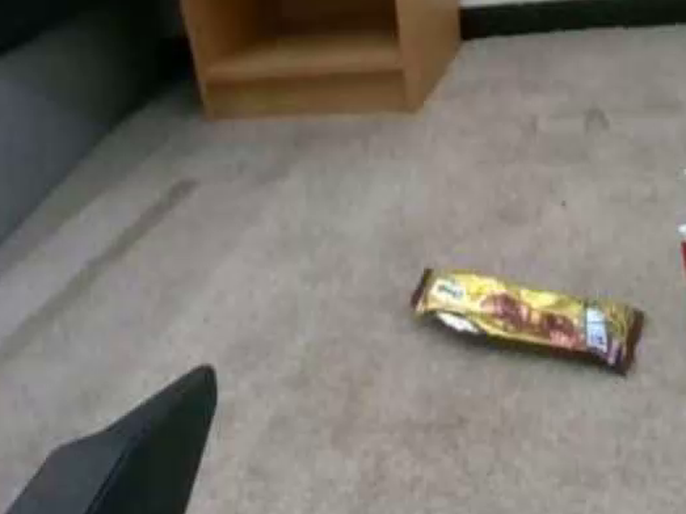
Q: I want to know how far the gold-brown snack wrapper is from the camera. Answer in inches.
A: 21.6 inches.
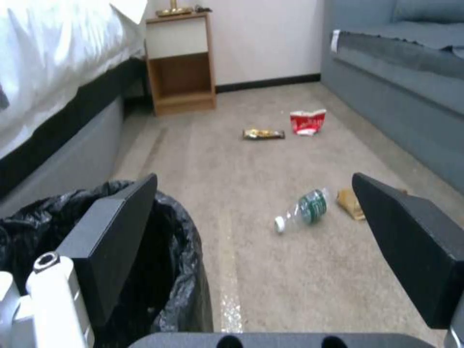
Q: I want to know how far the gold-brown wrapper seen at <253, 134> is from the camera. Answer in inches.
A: 45.5 inches.
